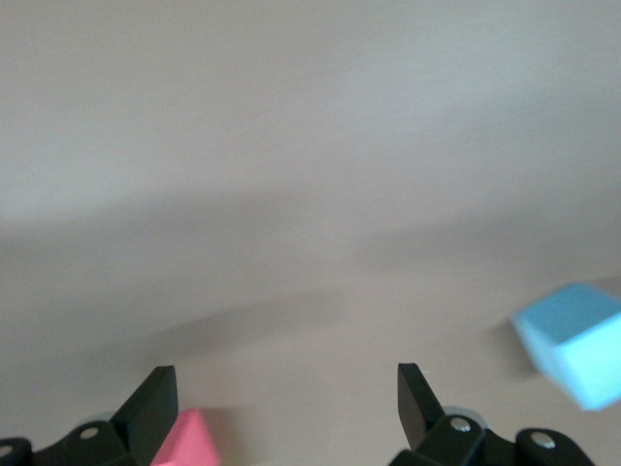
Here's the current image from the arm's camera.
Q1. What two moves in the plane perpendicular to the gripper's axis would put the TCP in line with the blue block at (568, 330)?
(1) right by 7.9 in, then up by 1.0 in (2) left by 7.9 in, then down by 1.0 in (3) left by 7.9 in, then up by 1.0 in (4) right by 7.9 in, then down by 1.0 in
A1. 4

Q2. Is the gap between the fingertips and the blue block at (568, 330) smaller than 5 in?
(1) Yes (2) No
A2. 2

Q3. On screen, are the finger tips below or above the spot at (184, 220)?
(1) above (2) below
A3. 2

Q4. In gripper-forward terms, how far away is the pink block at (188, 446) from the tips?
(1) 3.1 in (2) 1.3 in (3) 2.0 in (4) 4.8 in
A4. 4

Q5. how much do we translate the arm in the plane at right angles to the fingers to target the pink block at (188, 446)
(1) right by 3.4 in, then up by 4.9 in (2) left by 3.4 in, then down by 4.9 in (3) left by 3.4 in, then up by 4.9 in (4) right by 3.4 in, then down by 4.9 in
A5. 2

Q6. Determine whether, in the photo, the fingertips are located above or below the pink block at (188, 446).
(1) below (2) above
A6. 2

